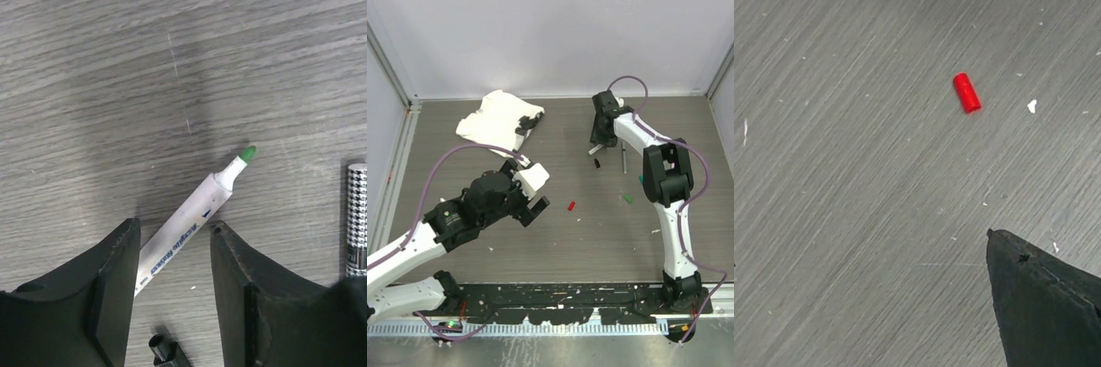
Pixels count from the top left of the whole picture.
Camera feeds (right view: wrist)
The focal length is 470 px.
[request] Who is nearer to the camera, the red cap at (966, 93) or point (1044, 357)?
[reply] Point (1044, 357)
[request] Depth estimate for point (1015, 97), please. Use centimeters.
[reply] 36.7 centimetres
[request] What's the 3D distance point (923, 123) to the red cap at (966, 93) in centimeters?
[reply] 4.1 centimetres
